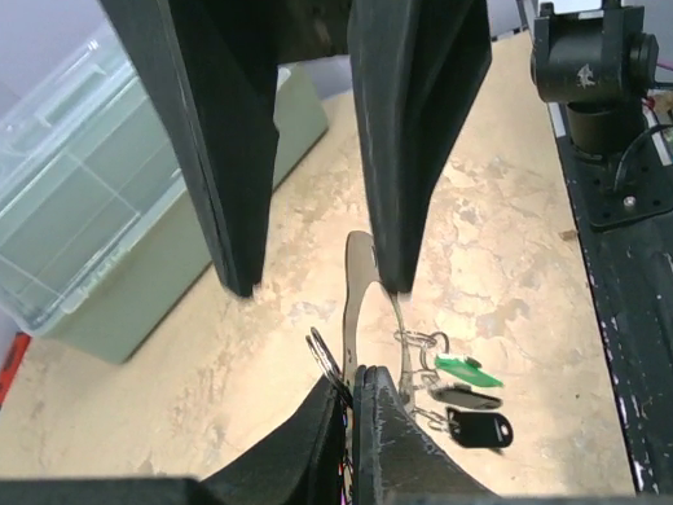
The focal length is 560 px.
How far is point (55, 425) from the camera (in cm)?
62.7
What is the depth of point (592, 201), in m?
0.492
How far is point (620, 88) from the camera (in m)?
0.409
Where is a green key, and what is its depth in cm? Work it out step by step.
Pixel: (461, 365)
Edges: (437, 355), (501, 385)
Apparent span = √((501 - 437)² + (385 - 355)²) = 71 px
Physical span ≈ 6.1 cm
Depth = focal length × physical span / apparent span = 560 × 6.1 / 71 = 48.1 cm
